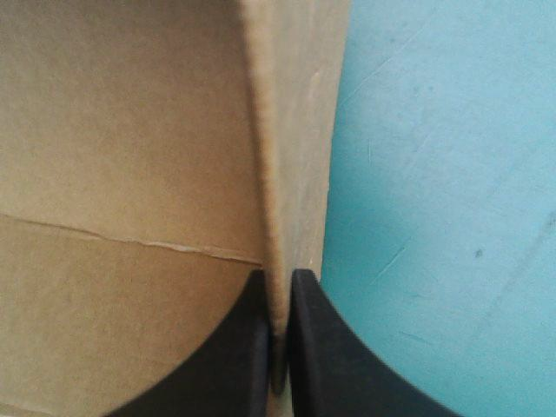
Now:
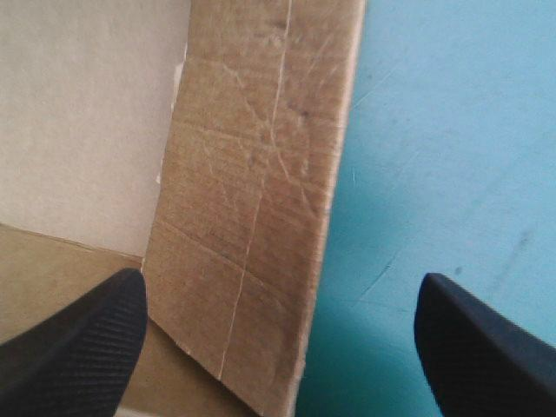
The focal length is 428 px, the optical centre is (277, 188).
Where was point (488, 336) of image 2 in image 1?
on the gripper
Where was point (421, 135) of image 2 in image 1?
[445, 104]
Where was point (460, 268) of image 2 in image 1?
[480, 251]
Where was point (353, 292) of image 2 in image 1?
[363, 274]
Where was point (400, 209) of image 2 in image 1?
[418, 186]
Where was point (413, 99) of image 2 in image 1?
[437, 65]
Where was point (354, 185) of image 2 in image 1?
[368, 158]
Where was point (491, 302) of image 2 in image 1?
[513, 289]
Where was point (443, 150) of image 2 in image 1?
[468, 122]
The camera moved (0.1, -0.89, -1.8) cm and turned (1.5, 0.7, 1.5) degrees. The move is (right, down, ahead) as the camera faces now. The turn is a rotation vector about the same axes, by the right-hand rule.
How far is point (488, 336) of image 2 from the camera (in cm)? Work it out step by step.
Same point in image 1: it moves with the camera, so can't triangulate
Estimated depth: about 8.6 cm
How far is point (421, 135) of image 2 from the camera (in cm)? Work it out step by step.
Same point in image 1: (445, 104)
Lens distortion: small
Without the rotation = (445, 104) rotated by (-1.5, -0.7, -1.5) degrees = (436, 112)
Disparity in y = 112 - 135 = -23 px
Pixels from centre = 112 - 188 = -76 px
Depth = (focal length * move down - pixels from centre * move ahead) / disparity = (428 * (-0.89) - (-76) * (-1.8)) / (-23) = (-380.92 - 136.8) / (-23) = -517.72 / (-23) = 22.5 cm
